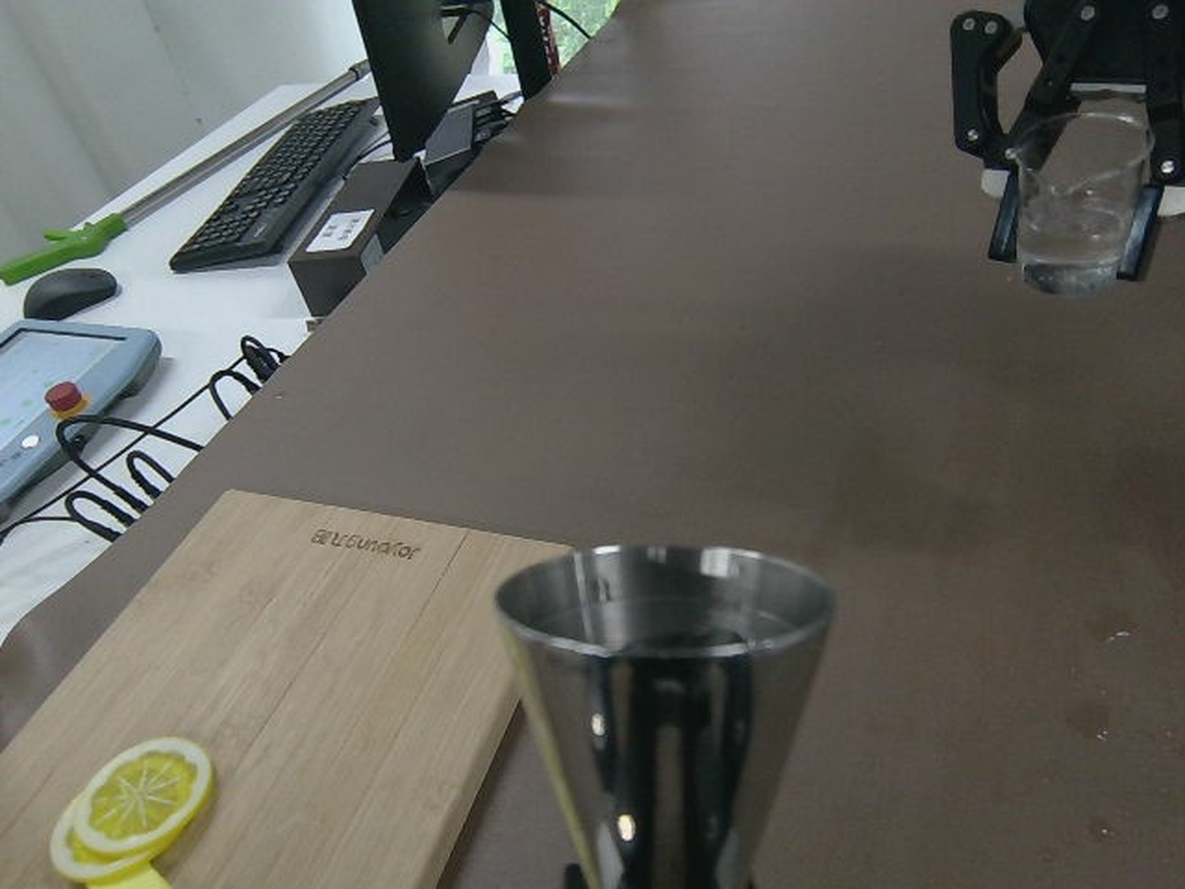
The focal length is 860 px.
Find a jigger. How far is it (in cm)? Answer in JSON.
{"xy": [663, 658], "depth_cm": 9.5}
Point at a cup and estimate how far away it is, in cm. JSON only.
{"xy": [1071, 236], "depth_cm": 32.9}
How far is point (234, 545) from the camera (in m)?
0.500
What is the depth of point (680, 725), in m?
0.099
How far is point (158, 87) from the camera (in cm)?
207.1
